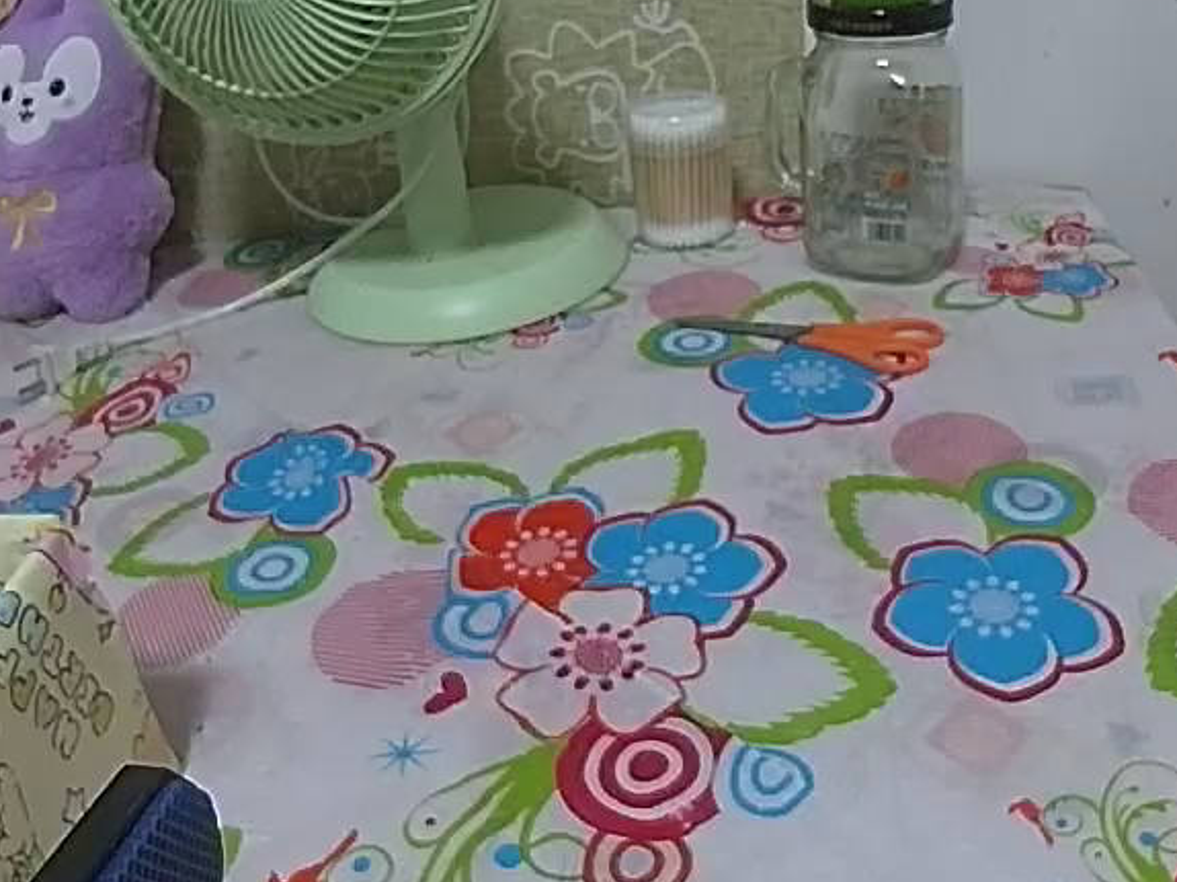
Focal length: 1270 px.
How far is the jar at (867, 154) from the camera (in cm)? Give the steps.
Physical span: about 13.9 cm
Edges: (862, 5), (872, 282)
Span in pixels = sqrt((872 - 862)^2 + (282 - 5)^2) = 277 px
Depth = focal length * physical span / span in pixels = 1270 * 13.9 / 277 = 63.7 cm
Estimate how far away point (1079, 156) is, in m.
0.75
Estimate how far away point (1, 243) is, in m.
0.65
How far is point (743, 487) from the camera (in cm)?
48.1
